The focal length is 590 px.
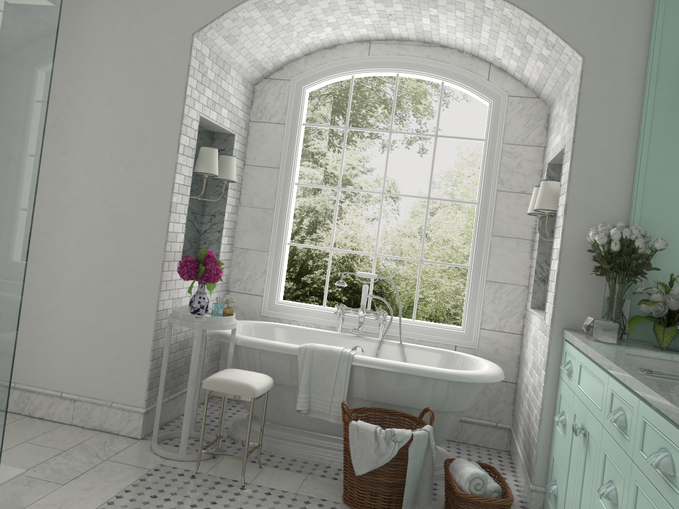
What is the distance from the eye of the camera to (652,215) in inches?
131

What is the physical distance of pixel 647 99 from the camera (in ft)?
11.0

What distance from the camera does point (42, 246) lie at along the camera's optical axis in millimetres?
4131

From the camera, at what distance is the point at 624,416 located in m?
2.16

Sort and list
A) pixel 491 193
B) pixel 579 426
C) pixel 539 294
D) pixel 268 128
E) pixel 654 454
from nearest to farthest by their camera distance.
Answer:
pixel 654 454
pixel 579 426
pixel 539 294
pixel 491 193
pixel 268 128

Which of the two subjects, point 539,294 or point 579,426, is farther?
point 539,294

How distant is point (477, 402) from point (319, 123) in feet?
21.8

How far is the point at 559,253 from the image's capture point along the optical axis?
11.4 ft

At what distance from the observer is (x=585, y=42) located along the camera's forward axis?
348cm

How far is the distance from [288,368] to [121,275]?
131cm

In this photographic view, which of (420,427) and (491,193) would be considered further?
(491,193)

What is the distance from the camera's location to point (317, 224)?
10.2 m

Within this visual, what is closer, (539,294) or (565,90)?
(565,90)

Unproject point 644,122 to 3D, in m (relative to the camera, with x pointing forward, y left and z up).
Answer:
(3.35, -1.74, 0.61)

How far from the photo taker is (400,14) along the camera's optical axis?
438cm

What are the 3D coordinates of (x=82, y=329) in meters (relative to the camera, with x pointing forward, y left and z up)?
(4.04, 1.77, -0.68)

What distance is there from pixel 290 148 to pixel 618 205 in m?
2.69

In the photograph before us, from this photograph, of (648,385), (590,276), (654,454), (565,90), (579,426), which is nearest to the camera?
(654,454)

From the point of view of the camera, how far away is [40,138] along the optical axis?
2.77 metres

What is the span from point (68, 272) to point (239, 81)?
1988 millimetres

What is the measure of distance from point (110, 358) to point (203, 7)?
2463 millimetres

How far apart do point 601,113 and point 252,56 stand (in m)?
2.63

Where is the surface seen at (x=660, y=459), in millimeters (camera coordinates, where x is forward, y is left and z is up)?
(1712, -934, -670)
